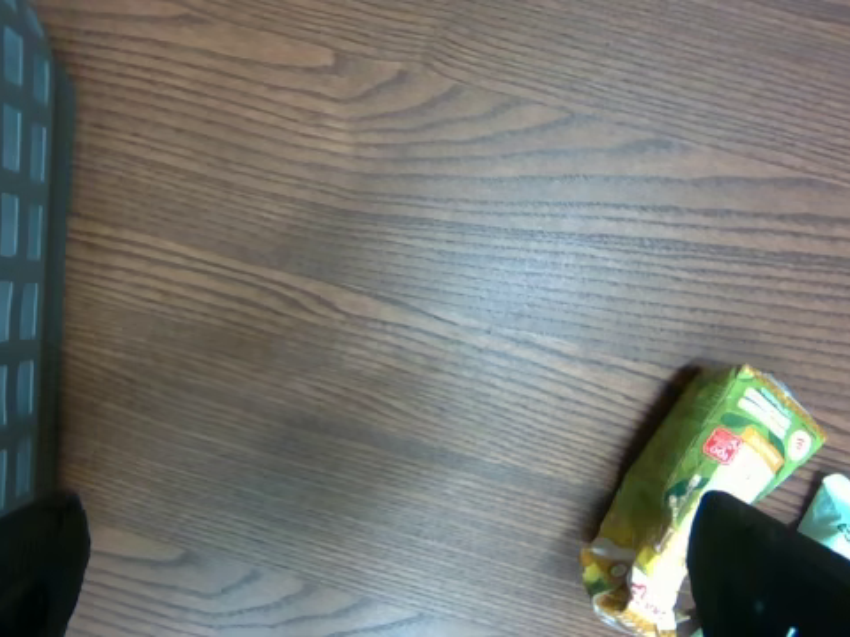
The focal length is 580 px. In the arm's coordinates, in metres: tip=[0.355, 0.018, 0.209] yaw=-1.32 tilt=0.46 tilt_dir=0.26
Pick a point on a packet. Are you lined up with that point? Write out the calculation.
Packet: at (737, 436)
Where the gripper would land: (379, 383)
Gap right in the image ≈ 0.167 m
Gap up in the image ≈ -0.018 m
Image right, in the arm's axes = (cos(yaw), sin(yaw)) = (cos(-1.32), sin(-1.32)) = (0.248, -0.969)
Image up, in the arm's axes = (-sin(yaw), cos(yaw)) = (0.969, 0.248)
Move = gap right * image right + gap up * image up = 0.167 * (0.248, -0.969) + (-0.018) * (0.969, 0.248) = (0.024, -0.166) m
New position = tip + move = (0.355, 0.018) + (0.024, -0.166) = (0.379, -0.148) m
Distance to move = sqrt(0.024^2 + (-0.166)^2) = 0.168 m
Lined up (within 0.02 m)? 0.168 >= 0.02, so no
